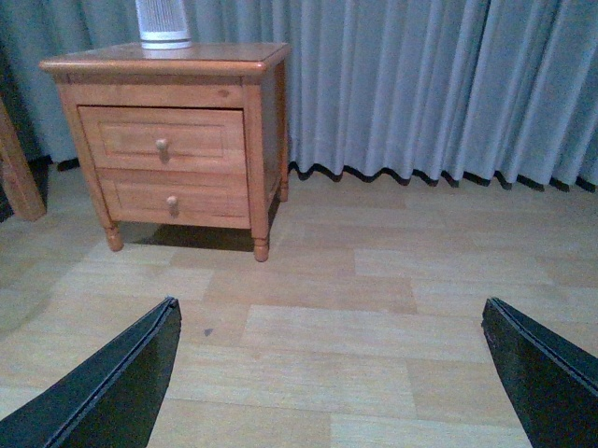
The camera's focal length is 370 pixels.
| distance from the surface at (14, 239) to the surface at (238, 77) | 86.2 centimeters. |
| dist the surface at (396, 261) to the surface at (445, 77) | 54.7 centimeters. |
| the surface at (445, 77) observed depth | 106.0 centimeters. |
